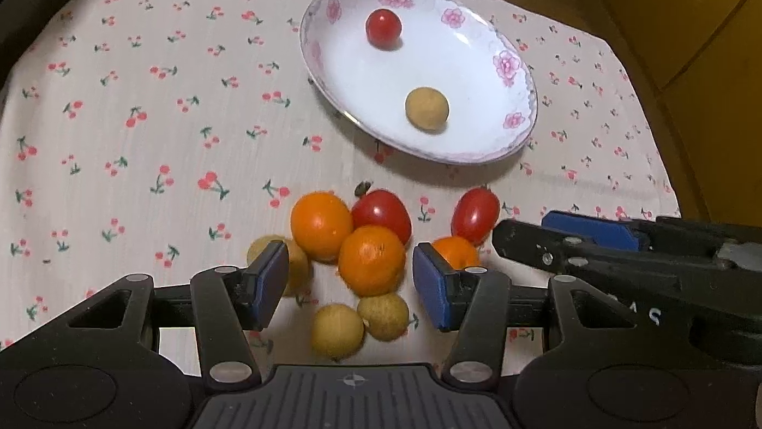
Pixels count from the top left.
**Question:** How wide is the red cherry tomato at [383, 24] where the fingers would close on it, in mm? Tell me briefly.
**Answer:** roughly 28 millimetres

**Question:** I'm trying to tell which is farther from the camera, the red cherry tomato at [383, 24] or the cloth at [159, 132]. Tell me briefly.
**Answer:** Farther: the red cherry tomato

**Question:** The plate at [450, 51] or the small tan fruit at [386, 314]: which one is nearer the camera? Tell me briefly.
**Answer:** The small tan fruit sits closer.

